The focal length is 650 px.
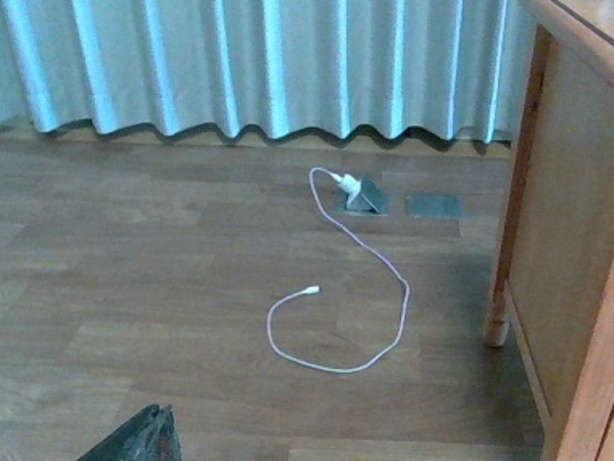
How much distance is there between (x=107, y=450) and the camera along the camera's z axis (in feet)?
0.27

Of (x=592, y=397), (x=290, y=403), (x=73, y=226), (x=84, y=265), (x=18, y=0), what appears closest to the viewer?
(x=592, y=397)

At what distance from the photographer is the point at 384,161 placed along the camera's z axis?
166.5 centimetres

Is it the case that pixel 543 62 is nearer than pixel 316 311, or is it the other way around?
pixel 543 62

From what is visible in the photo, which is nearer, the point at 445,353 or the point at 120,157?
the point at 445,353

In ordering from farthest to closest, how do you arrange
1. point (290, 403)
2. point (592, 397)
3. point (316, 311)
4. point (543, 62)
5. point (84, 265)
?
point (84, 265)
point (316, 311)
point (290, 403)
point (543, 62)
point (592, 397)

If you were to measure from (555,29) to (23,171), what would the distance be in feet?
4.56

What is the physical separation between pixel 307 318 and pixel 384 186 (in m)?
0.56

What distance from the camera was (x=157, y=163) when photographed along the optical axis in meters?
1.68

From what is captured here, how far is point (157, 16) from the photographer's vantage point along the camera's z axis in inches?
64.51

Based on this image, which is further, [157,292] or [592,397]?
[157,292]

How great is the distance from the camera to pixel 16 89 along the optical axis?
1.79 meters

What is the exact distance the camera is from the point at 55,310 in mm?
1102

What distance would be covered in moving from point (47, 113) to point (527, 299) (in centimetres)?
143.8

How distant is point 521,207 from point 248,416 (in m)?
0.46

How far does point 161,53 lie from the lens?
168.0 centimetres

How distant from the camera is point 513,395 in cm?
87.2

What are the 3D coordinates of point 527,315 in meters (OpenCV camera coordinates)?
(0.271, 0.103, 0.763)

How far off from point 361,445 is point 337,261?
468 millimetres

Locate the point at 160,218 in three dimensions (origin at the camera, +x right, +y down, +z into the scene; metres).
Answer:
(-0.307, -0.022, 1.404)

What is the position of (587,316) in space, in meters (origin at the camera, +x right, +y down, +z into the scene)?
(0.229, 0.070, 0.503)

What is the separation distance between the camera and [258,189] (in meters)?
1.52

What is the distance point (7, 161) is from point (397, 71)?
39.54 inches
